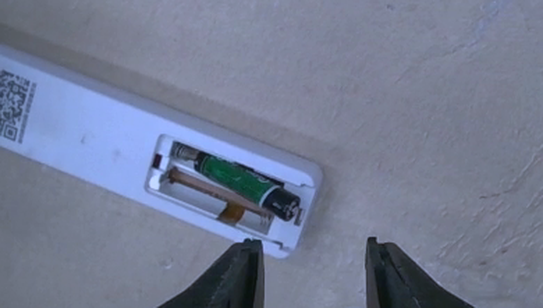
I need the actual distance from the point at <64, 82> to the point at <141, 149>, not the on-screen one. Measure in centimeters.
3.9
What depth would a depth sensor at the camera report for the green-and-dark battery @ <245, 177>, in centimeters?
22.1
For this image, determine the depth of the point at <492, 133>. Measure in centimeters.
21.9
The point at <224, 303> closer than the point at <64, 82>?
yes
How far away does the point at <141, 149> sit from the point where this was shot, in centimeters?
23.1
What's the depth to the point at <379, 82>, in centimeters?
22.6
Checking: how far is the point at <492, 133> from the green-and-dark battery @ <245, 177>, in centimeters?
9.2
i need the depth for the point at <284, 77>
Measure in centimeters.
23.4
